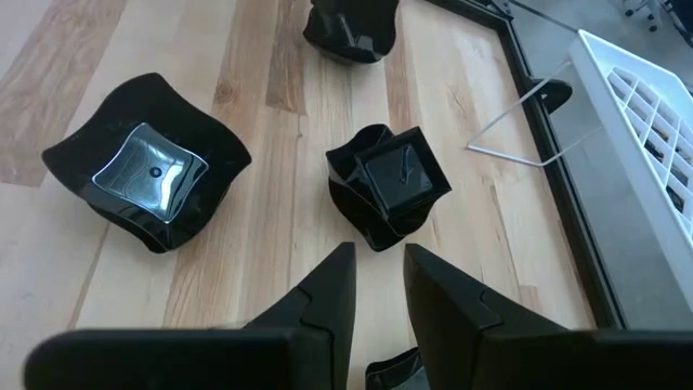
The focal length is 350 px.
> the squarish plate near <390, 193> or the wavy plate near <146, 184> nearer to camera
The wavy plate.
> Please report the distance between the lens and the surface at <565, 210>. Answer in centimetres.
42 cm.
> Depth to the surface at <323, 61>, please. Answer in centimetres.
38 cm.
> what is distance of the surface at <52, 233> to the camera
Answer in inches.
8 in.
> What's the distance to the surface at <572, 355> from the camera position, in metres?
0.04 m.
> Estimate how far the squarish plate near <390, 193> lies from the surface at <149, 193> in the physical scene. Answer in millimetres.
179 mm.
